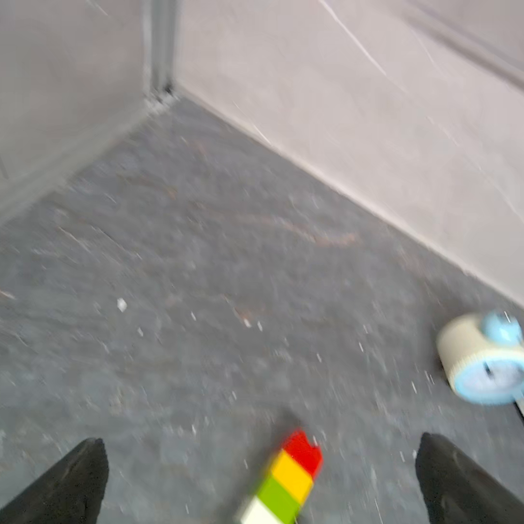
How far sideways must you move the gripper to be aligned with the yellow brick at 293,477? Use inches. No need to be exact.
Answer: My estimate is 1 inch right.
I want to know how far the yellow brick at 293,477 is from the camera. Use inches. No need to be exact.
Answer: 10 inches.
